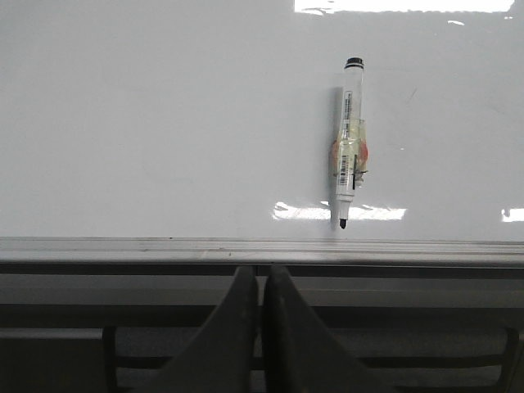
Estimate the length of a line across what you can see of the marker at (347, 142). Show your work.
Physical size ~ 1.8 cm
Edges: (337, 142), (360, 143)
Apparent size = sqrt((360 - 337)**2 + (143 - 142)**2) = 23 px
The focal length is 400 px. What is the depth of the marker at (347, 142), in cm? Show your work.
Distance = focal length * physical size / apparent size = 400 * 1.8 / 23 = 31.3 cm
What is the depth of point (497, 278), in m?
0.337
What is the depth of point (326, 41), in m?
0.356
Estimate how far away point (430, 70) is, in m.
0.354
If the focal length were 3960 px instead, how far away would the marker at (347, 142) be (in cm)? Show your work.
Distance = focal length * physical size / apparent size = 3960 * 1.8 / 23 = 309.9 cm
